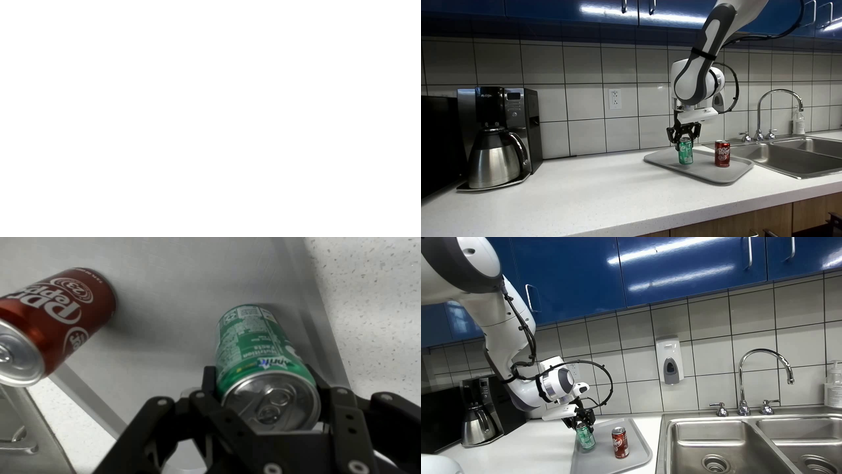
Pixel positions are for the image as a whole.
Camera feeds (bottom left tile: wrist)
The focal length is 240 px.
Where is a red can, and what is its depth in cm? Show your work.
Pixel: (62, 309)
Endpoints: (34, 283), (65, 358)
Apparent span = √((65 - 34)² + (358 - 283)²) = 81 px
Real span ≈ 5.8 cm
Distance = focal length · real span / apparent span = 240 · 5.8 / 81 = 17.2 cm
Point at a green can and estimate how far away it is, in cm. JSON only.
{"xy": [255, 339], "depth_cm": 14.9}
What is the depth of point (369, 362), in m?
0.247
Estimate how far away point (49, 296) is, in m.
0.167
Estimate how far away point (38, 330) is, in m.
0.150
